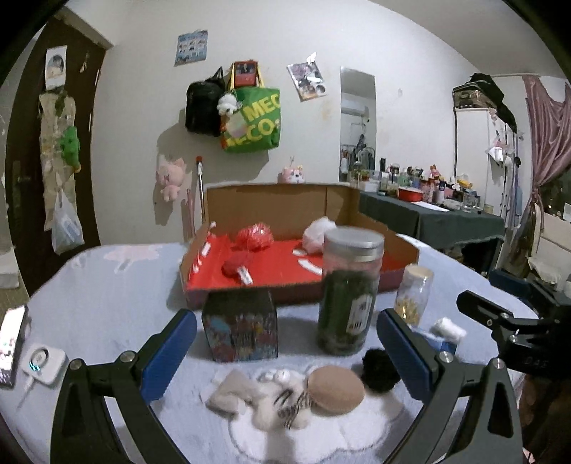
[request] Is the point at (412,401) or the point at (253,82) the nearer one?
Options: the point at (253,82) | the point at (412,401)
[reply] the point at (412,401)
[request] From the camera's viewpoint, is the point at (349,354) closer in than the point at (423,94)?
Options: Yes | No
[reply] Yes
[request] Work out how far the point at (251,178) is from the camera's viewpoint.
Options: 192.3 inches | 49.9 inches | 78.2 inches | 122.6 inches
[reply] 49.9 inches
